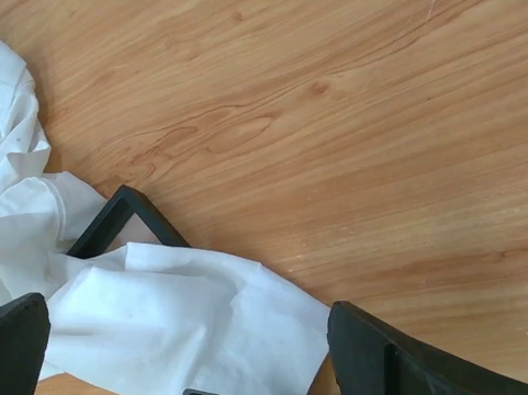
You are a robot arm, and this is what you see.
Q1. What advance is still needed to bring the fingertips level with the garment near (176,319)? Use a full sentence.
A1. For the fingertips to be even with the garment near (176,319), the arm must advance 1.8 inches.

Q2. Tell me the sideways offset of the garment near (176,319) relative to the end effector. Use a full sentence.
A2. Measured sideways from the fingers, the position of the garment near (176,319) is 0.4 inches to the left.

